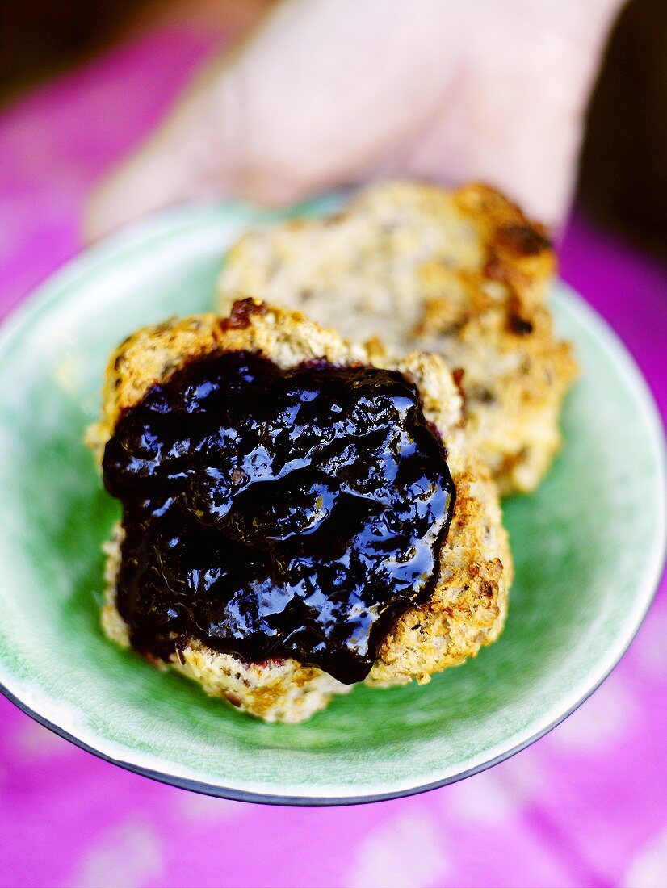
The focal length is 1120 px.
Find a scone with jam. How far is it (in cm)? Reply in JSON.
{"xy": [295, 513], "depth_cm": 19.0}
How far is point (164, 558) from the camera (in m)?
0.199
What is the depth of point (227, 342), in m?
0.209
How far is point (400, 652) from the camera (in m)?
0.199
